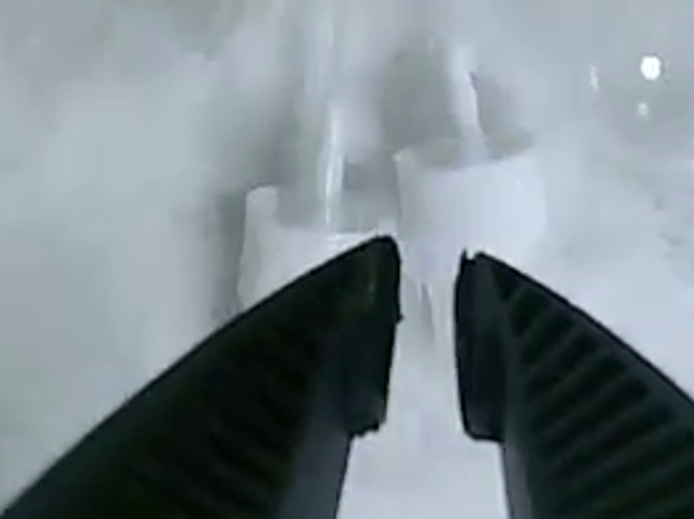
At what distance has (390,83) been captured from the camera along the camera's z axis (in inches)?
7.77

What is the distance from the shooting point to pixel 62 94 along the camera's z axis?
0.659 feet

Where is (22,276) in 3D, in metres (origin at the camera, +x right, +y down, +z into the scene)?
(-0.053, 0.002, 0.208)

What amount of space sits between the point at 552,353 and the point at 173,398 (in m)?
0.038

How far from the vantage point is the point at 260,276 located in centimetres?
20.3

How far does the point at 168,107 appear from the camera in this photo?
20.0cm

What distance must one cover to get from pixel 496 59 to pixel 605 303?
0.046 m

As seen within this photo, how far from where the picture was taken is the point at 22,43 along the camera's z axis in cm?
19.9

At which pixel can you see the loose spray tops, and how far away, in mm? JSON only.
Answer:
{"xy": [470, 194], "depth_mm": 195}

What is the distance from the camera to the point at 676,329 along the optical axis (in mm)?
204

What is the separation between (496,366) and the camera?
0.128 m

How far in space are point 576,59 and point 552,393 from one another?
3.67 inches

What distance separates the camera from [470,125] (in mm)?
197

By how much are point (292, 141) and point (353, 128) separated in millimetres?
10

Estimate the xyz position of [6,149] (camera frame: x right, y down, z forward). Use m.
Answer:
(-0.055, -0.018, 0.203)
